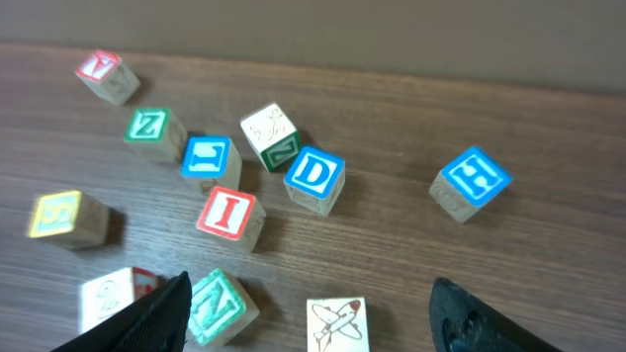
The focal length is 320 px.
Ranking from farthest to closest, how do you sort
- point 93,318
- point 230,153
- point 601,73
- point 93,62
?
point 93,62, point 601,73, point 230,153, point 93,318

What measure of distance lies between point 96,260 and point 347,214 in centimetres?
17.6

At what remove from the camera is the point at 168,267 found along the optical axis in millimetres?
212

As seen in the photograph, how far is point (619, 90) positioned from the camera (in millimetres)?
248

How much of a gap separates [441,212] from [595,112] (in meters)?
0.15

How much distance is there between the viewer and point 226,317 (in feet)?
0.55

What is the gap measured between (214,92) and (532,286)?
275 millimetres

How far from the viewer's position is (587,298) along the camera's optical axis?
184 mm

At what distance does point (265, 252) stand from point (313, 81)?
152mm

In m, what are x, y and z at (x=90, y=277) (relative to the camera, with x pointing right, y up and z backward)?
(-0.150, -0.068, -0.214)

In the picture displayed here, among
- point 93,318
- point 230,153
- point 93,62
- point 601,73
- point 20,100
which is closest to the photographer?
point 93,318

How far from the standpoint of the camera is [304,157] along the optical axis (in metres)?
0.21

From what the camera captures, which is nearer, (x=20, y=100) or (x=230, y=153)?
(x=230, y=153)

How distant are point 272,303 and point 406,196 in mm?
113

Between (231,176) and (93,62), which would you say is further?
(93,62)

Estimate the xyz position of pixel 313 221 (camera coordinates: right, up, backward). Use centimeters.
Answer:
(0.1, -3.1, -21.9)

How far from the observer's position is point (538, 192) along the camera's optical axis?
0.22 metres

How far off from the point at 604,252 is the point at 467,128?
0.11m

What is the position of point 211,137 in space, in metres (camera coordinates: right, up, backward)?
(-0.070, 0.026, -0.221)

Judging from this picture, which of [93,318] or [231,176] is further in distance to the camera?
[231,176]

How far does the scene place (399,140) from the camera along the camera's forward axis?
0.24 metres

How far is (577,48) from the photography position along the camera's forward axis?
0.753 ft

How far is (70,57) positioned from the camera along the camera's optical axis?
0.32 metres
